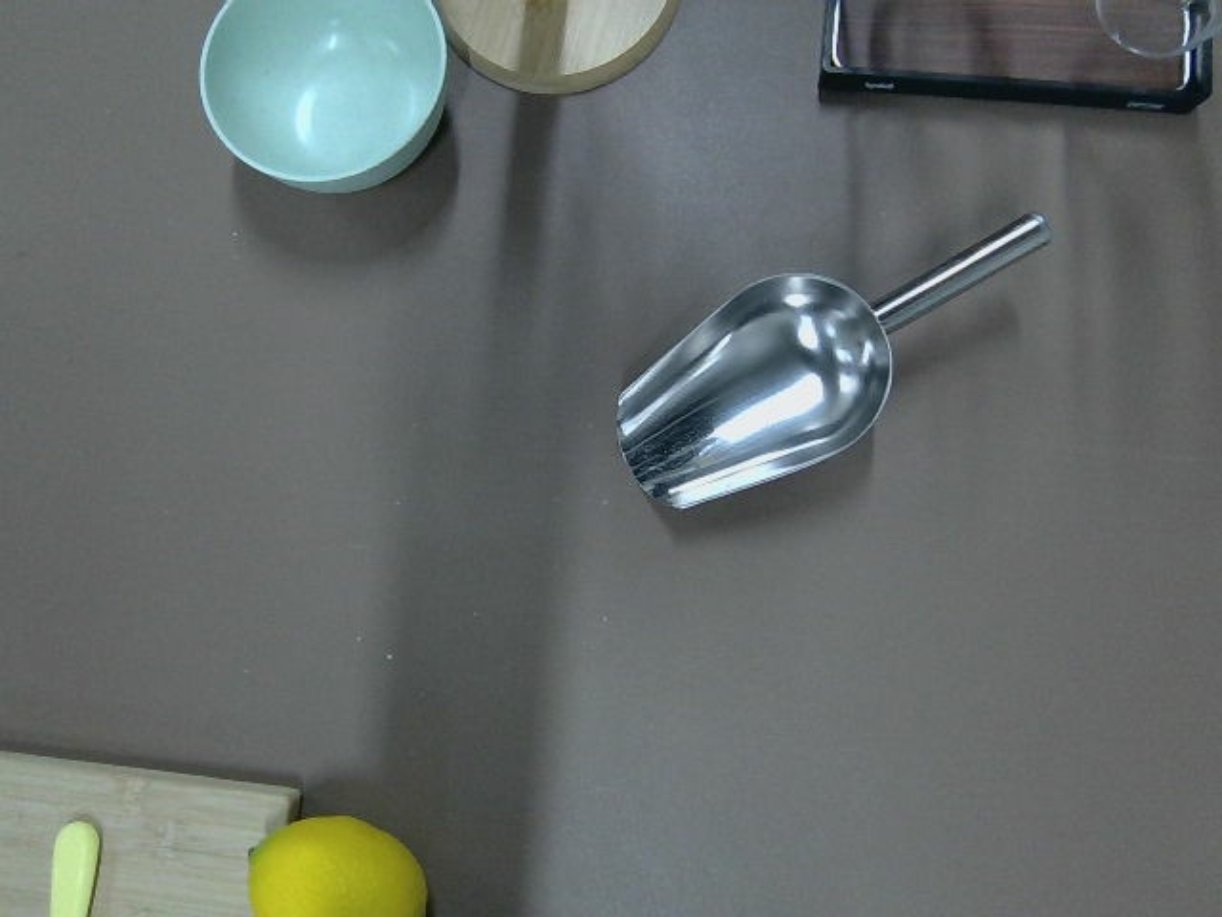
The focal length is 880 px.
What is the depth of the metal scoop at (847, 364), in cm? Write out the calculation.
Physical size ≈ 8.3 cm
Edge pixels: (803, 274), (875, 419)
Size in pixels = sqrt((875 - 803)^2 + (419 - 274)^2) = 162 px
Distance from the camera = focal length * physical size / size in pixels = 880 * 8.3 / 162 = 45.1 cm
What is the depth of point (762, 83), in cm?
51.4
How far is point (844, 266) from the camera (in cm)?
49.5
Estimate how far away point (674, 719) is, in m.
0.464
